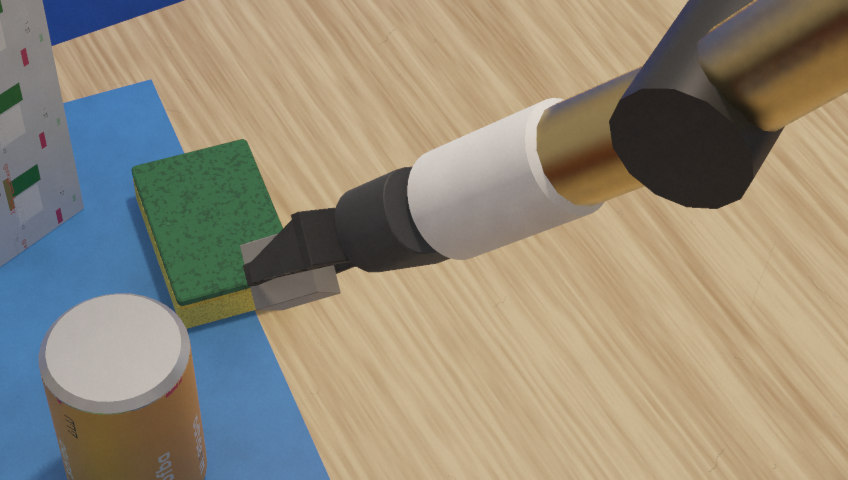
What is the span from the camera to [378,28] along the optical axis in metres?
1.20

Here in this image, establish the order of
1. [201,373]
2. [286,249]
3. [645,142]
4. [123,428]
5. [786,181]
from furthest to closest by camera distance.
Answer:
[786,181] > [201,373] > [123,428] > [286,249] > [645,142]

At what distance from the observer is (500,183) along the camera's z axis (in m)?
0.70

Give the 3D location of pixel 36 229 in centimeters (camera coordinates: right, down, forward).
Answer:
(-22.9, -0.6, 106.2)

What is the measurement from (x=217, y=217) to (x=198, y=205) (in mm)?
15

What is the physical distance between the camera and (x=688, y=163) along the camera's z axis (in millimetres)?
636

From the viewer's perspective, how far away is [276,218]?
104.7 cm

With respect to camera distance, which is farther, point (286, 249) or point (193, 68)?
point (193, 68)

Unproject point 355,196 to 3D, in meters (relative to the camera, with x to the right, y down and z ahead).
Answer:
(-0.028, -0.018, 0.746)

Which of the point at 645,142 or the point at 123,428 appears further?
the point at 123,428

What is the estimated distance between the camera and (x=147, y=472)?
35.57 inches

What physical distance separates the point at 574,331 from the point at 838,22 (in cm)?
48.7

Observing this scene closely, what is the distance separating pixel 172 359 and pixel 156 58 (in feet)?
1.15

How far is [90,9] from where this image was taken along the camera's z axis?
4.605 ft

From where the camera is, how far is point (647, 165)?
0.65 m

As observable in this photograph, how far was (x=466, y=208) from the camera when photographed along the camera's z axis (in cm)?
71.3

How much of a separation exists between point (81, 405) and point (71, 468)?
6.9 cm
